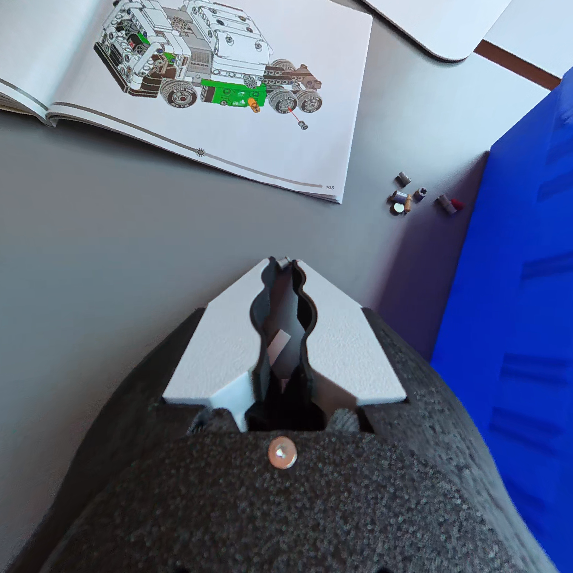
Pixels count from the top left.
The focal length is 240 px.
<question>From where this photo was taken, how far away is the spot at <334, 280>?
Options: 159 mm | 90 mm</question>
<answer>159 mm</answer>
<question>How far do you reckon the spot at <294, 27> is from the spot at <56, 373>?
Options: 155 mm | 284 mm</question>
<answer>284 mm</answer>
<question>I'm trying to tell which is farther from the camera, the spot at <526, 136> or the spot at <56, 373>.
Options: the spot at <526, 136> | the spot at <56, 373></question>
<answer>the spot at <526, 136></answer>
